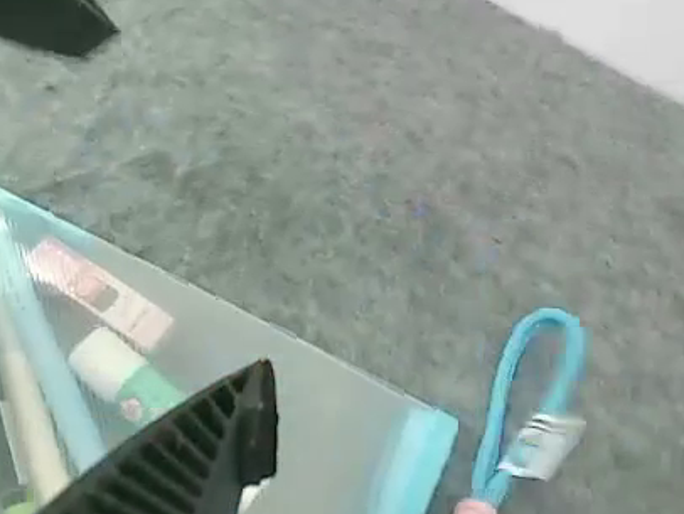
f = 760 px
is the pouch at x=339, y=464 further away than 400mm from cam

no

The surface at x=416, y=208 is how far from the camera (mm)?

The camera is 351mm from the surface at x=416, y=208.

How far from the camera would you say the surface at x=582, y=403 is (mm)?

It's 318mm away.

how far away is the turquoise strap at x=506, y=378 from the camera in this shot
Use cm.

I'd estimate 31.5cm.

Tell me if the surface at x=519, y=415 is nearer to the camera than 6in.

no

